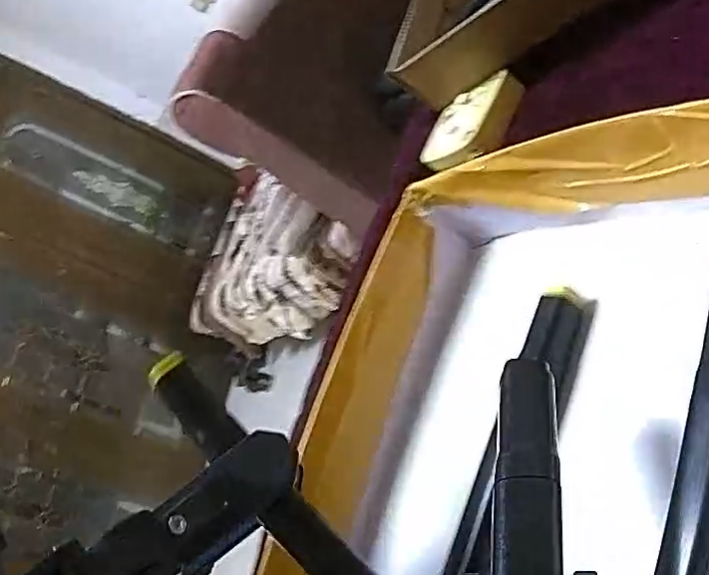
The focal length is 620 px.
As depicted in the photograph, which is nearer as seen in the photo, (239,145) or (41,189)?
(239,145)

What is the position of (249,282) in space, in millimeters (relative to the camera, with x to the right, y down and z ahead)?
(-348, -26, 2030)

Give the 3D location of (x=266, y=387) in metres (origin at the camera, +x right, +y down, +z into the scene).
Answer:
(-0.389, 0.418, 2.654)

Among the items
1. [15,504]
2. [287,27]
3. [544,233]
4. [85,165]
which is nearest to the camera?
[544,233]

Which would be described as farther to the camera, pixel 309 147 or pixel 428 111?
pixel 309 147

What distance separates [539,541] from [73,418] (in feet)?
10.143

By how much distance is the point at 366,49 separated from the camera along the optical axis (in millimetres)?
1364

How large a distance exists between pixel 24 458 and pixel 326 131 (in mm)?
2314

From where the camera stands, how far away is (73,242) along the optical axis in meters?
2.906

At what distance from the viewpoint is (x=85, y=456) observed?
2.781m

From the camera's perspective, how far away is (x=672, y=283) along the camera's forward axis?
6.41 inches

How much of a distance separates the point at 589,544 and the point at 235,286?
2.061 metres

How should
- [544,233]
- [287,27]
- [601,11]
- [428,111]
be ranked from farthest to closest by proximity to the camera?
[287,27] > [428,111] > [601,11] > [544,233]

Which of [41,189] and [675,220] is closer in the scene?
[675,220]

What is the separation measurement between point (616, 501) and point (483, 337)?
0.093 m

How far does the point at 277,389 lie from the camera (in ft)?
8.305

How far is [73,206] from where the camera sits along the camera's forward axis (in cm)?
292.4

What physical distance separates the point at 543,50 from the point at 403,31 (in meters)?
0.091

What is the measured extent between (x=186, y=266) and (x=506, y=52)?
3.021 meters

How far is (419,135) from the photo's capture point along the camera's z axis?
0.371m

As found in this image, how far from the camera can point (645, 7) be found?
25.8 cm

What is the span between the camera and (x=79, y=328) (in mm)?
2868

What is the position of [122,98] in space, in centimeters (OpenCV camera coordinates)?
(-127.5, -105.4, 303.5)
